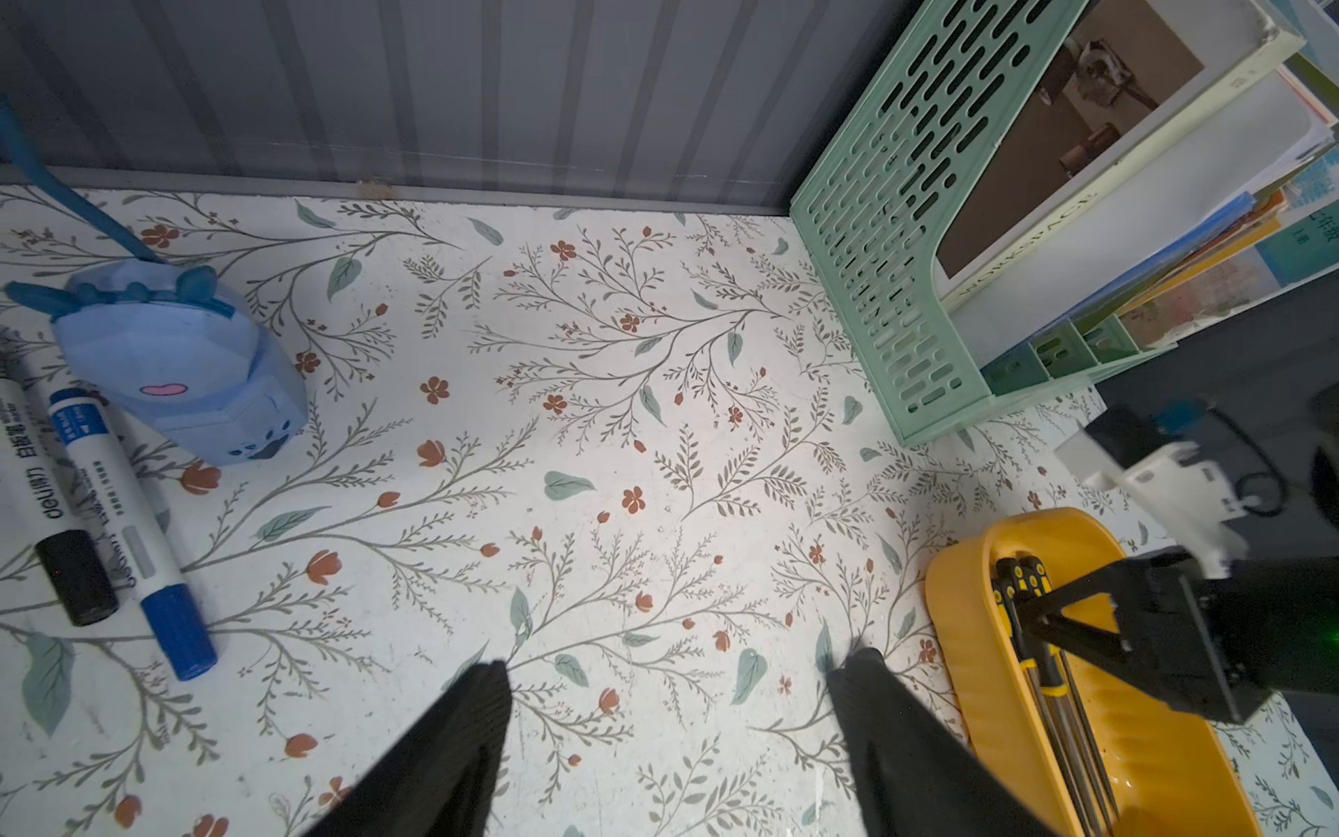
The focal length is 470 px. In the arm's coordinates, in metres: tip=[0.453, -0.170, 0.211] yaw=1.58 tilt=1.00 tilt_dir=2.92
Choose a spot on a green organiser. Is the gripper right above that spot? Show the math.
Green organiser: at (881, 196)
Spot straight below the gripper: (555, 684)
Offset right in the image: about 0.213 m
Offset up in the image: about 0.327 m
Image right, in the arm's axes = (cos(yaw), sin(yaw)) = (cos(1.58), sin(1.58)) = (-0.009, 1.000)
Image up, in the arm's axes = (-sin(yaw), cos(yaw)) = (-1.000, -0.009)
Move = offset right * image right + offset up * image up = 0.213 * (-0.009, 1.000) + 0.327 * (-1.000, -0.009) = (-0.329, 0.210) m
Goal = tip + move = (0.453, -0.170) + (-0.329, 0.210) = (0.124, 0.040) m
Length of the move = sqrt((-0.329)^2 + 0.210^2) = 0.390 m
Lined up (within 0.02 m)? 0.390 >= 0.02, so no
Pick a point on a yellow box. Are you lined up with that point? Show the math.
Yellow box: at (1174, 782)
Spot straight below the gripper: (555, 684)
Offset right in the image: about 0.412 m
Offset up in the image: about -0.057 m
Image right, in the arm's axes = (cos(yaw), sin(yaw)) = (cos(1.58), sin(1.58)) = (-0.009, 1.000)
Image up, in the arm's axes = (-sin(yaw), cos(yaw)) = (-1.000, -0.009)
Move = offset right * image right + offset up * image up = 0.412 * (-0.009, 1.000) + (-0.057) * (-1.000, -0.009) = (0.053, 0.413) m
Goal = tip + move = (0.453, -0.170) + (0.053, 0.413) = (0.506, 0.243) m
Length of the move = sqrt(0.053^2 + 0.413^2) = 0.416 m
Lined up (within 0.02 m)? 0.416 >= 0.02, so no
